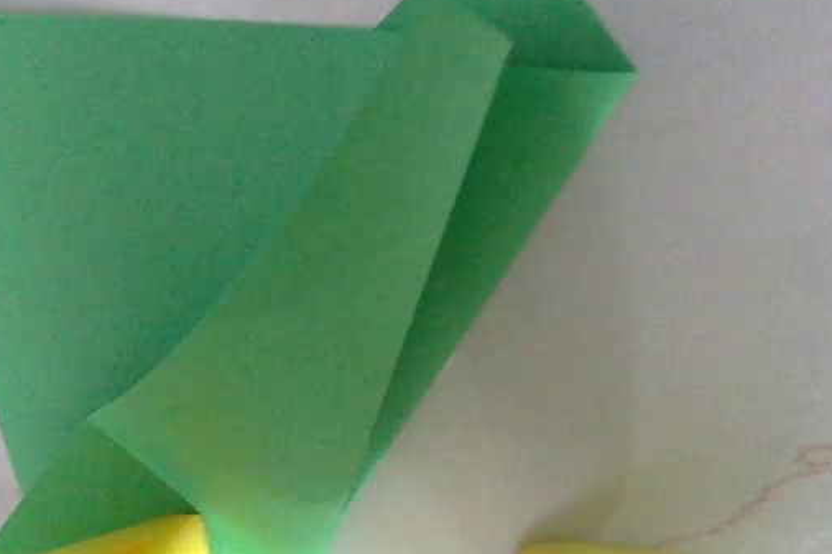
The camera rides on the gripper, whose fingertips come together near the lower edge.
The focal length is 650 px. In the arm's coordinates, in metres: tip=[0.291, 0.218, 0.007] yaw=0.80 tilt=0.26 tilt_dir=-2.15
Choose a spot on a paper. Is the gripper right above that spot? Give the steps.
Paper: pixel (163, 203)
Spot straight below the gripper: (382, 548)
Error right in the picture ≈ -0.024 m
Error up in the picture ≈ 0.052 m
Picture right, in the arm's axes = (cos(yaw), sin(yaw)) = (cos(0.80), sin(0.80)) = (0.697, 0.717)
Picture up, in the arm's axes = (-sin(yaw), cos(yaw)) = (-0.717, 0.697)
Move = error right × picture right + error up × picture up = -0.024 × (0.697, 0.717) + 0.052 × (-0.717, 0.697) = (-0.054, 0.019) m
Target = tip + move = (0.291, 0.218) + (-0.054, 0.019) = (0.237, 0.237) m
Distance to move = √((-0.054)² + 0.019²) = 0.057 m
Lined up (within 0.02 m)? 0.057 ≥ 0.02, so no
